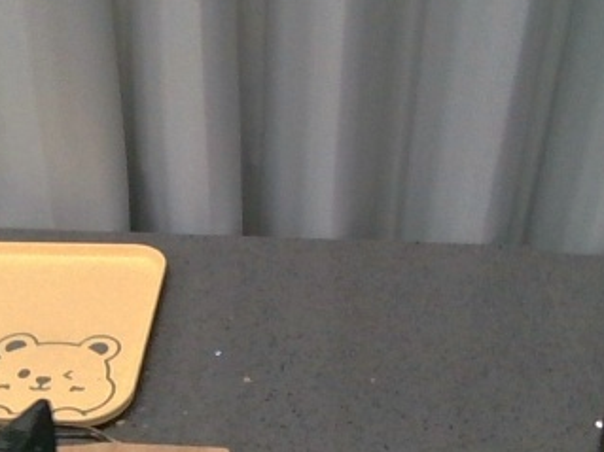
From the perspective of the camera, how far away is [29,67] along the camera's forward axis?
0.635m

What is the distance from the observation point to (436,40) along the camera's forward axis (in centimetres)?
67.7

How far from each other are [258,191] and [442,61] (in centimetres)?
21.2

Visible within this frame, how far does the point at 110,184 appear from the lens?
0.711 meters

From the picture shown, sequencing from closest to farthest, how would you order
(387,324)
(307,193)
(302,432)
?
(302,432)
(387,324)
(307,193)

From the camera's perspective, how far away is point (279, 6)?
66.5 cm

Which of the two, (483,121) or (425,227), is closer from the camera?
(483,121)

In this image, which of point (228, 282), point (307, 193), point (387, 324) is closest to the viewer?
point (387, 324)

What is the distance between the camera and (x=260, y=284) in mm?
658

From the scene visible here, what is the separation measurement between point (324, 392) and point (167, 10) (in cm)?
34.3

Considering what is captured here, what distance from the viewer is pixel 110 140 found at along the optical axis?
69.2 cm

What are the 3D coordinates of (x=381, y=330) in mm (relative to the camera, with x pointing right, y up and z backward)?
(63, -83, -604)

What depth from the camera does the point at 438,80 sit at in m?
0.691

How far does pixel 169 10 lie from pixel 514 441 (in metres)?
0.432

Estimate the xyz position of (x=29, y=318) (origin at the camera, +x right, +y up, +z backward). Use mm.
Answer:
(-222, -75, -597)

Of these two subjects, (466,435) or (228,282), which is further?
(228,282)

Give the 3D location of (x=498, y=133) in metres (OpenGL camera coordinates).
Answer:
(0.174, 0.082, -0.687)

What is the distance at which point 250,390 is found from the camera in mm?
532

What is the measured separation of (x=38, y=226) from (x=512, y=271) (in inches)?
17.75

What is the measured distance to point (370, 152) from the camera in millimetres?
722

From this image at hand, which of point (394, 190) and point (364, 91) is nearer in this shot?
point (364, 91)

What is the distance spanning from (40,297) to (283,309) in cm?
20.5

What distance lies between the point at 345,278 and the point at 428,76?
19.8cm
